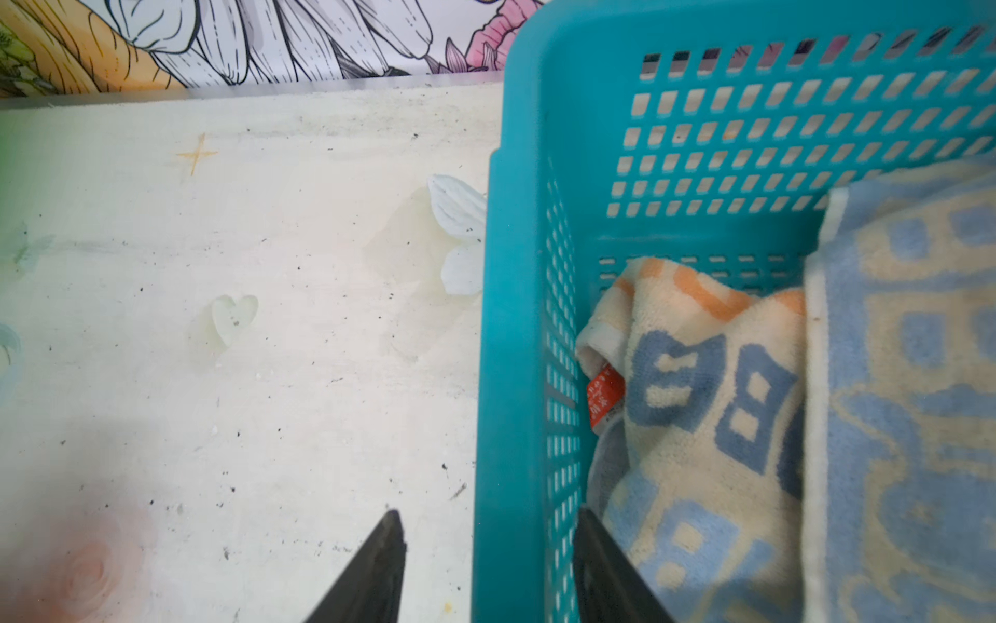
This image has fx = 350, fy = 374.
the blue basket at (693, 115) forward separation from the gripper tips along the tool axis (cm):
10
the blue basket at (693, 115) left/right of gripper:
right
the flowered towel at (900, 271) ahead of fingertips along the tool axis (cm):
6
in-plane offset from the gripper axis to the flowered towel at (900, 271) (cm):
right: 15, up: 5
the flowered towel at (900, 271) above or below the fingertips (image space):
above
